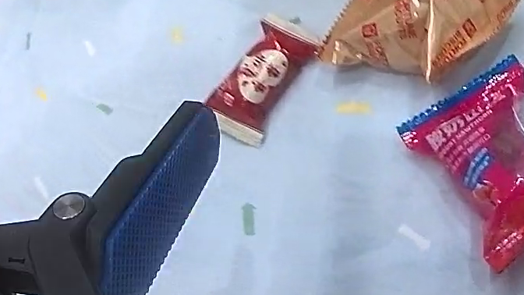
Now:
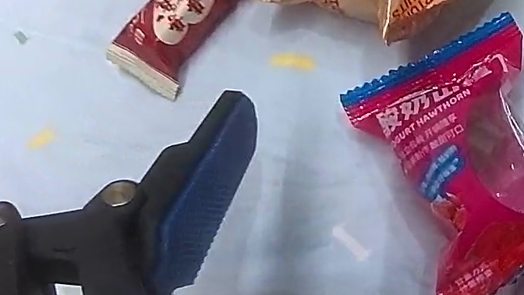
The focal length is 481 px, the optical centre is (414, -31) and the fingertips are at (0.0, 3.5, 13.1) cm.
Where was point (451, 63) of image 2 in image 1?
[476, 94]
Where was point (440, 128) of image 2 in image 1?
[474, 138]
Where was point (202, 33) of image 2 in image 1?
[278, 92]
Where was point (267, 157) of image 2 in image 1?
[339, 181]
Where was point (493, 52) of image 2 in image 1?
[505, 83]
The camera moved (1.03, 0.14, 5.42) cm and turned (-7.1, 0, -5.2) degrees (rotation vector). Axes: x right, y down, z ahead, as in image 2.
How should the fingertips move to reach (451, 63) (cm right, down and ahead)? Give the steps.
In image 1: (476, 94)
Lens distortion: too large to triangulate
Depth ≈ 13.5 cm
Right of the camera = (x − centre x) × depth / focal length = (451 − 414) × 13.5 / 481 = 1.0 cm
Down from the camera = (y − centre y) × depth / focal length = (63 − (-31)) × 13.5 / 481 = 2.6 cm
Offset = (right, down, depth) − fingertips = (1.0, 2.6, 13.5) − (0.0, 3.5, 13.1) = (1.0, -0.9, 0.4) cm
Between the fingers? maybe
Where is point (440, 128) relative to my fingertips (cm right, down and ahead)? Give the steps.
In image 1: (474, 138)
Lens distortion: too large to triangulate
Depth ≈ 11.7 cm
Right of the camera = (x − centre x) × depth / focal length = (440 − 414) × 11.7 / 481 = 0.6 cm
Down from the camera = (y − centre y) × depth / focal length = (128 − (-31)) × 11.7 / 481 = 3.9 cm
Offset = (right, down, depth) − fingertips = (0.6, 3.9, 11.7) − (0.0, 3.5, 13.1) = (0.6, 0.4, -1.4) cm
Between the fingers? yes
